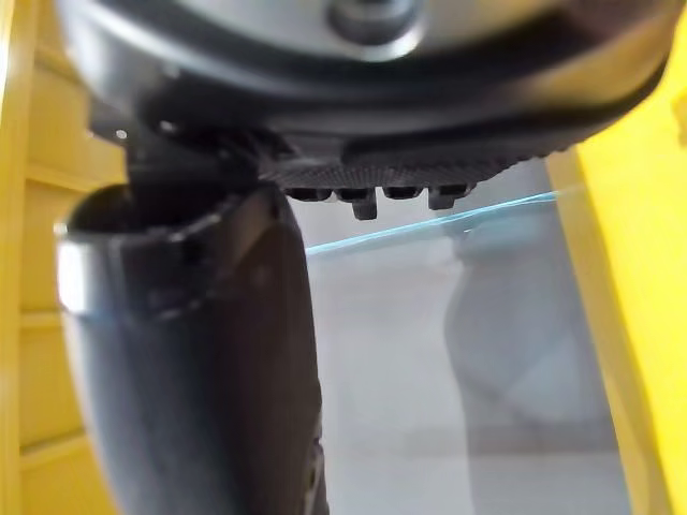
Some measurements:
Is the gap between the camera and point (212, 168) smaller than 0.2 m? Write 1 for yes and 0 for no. 1
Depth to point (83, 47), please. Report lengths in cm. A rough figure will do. 6 cm
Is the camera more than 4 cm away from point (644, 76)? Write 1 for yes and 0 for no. 1
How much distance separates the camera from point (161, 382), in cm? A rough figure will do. 6 cm
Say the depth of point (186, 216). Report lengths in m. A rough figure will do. 0.06 m
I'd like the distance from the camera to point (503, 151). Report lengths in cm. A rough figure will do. 7 cm
